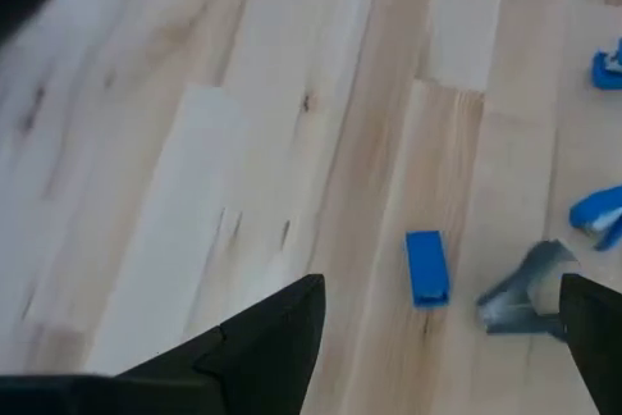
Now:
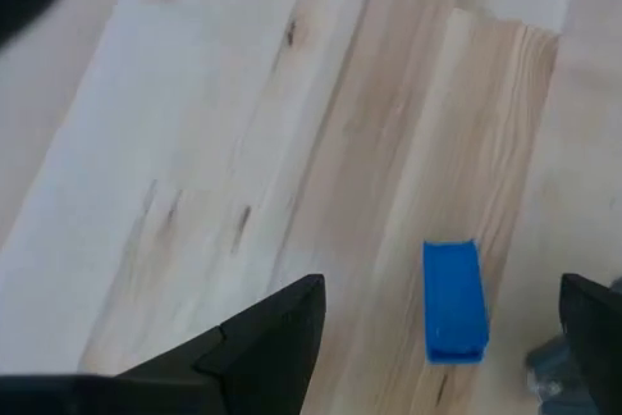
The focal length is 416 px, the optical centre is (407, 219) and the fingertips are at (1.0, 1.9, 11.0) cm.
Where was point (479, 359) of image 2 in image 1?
[447, 304]
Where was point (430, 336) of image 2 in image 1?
[415, 292]
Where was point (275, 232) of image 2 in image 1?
[308, 235]
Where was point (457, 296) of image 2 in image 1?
[430, 262]
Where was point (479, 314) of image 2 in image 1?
[444, 277]
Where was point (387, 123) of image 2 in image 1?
[376, 158]
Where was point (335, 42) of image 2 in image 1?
[337, 107]
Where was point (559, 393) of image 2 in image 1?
[498, 319]
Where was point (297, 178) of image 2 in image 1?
[319, 199]
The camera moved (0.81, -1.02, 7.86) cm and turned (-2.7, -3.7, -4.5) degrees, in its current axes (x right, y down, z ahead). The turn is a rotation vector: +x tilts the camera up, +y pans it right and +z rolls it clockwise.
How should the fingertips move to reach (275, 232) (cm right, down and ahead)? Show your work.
In image 1: (308, 235)
Lens distortion: small
Corrected for the turn = (308, 235) rotated by (2.7, 3.7, 4.5) degrees = (336, 209)
Disparity in x = 336 − 275 = 61 px
Pixels from centre = 336 − 407 = -71 px
Depth = (focal length × move right − pixels from centre × move ahead) / disparity = (416 × 0.81 − (-71) × 7.86) / 61 = (336.96 − (-558.06)) / 61 = 895.02 / 61 = 14.7 cm
Right of the camera = (x − centre x) × depth / focal length = (275 − 407) × 14.7 / 416 = -4.7 cm
Down from the camera = (y − centre y) × depth / focal length = (232 − 219) × 14.7 / 416 = 0.5 cm
From the fingertips = (right, down, depth) − fingertips = (-4.7, 0.5, 14.7) − (1.0, 1.9, 11.0) = (-5.7, -1.4, 3.7) cm
Would the fingertips close on that exact spot? no
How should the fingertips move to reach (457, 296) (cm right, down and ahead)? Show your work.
In image 1: (430, 262)
Lens distortion: small
Corrected for the turn = (430, 262) rotated by (2.7, 3.7, 4.5) degrees = (454, 245)
Disparity in y = 245 − 296 = -51 px
Pixels from centre = 245 − 219 = 26 px
Depth = (focal length × move down − pixels from centre × move ahead) / disparity = (416 × (-1.02) − 26 × 7.86) / (-51) = (-424.32 − 204.36) / (-51) = -628.68 / (-51) = 12.3 cm
Right of the camera = (x − centre x) × depth / focal length = (457 − 407) × 12.3 / 416 = 1.5 cm
Down from the camera = (y − centre y) × depth / focal length = (296 − 219) × 12.3 / 416 = 2.3 cm
From the fingertips = (right, down, depth) − fingertips = (1.5, 2.3, 12.3) − (1.0, 1.9, 11.0) = (0.5, 0.4, 1.3) cm
Would the fingertips close on that exact spot? maybe
